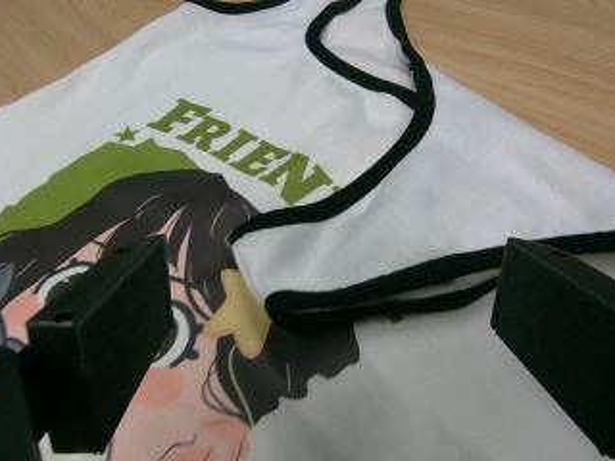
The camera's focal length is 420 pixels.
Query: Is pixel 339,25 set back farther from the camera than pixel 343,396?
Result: yes
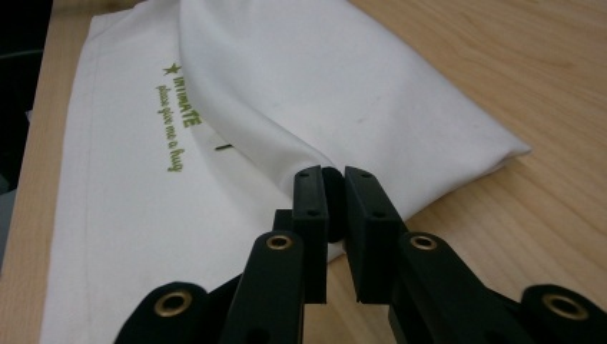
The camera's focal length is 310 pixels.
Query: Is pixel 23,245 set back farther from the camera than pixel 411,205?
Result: yes
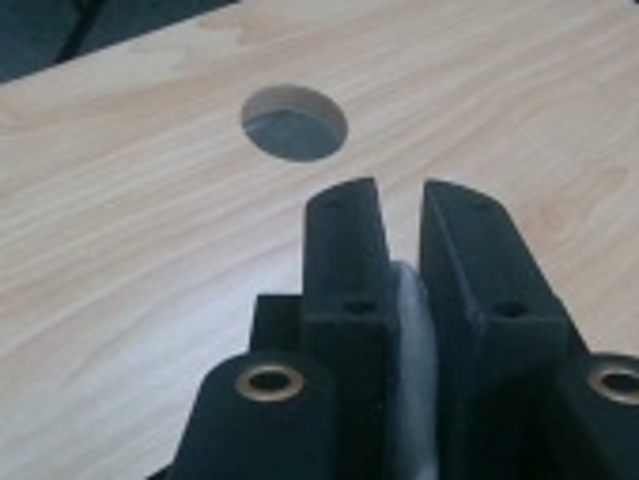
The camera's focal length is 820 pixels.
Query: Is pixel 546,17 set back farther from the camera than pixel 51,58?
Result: no
